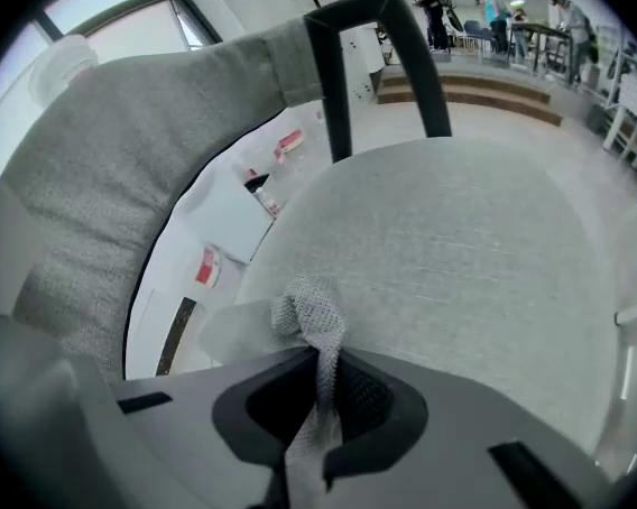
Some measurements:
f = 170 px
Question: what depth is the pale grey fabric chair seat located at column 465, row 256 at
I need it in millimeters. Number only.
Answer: 95

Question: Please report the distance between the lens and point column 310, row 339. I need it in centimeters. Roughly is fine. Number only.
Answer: 10

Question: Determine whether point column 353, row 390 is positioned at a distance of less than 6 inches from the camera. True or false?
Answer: true

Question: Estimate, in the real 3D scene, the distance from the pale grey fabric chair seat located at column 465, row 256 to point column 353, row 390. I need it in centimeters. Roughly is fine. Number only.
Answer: 11

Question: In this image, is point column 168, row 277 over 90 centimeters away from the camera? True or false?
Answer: false

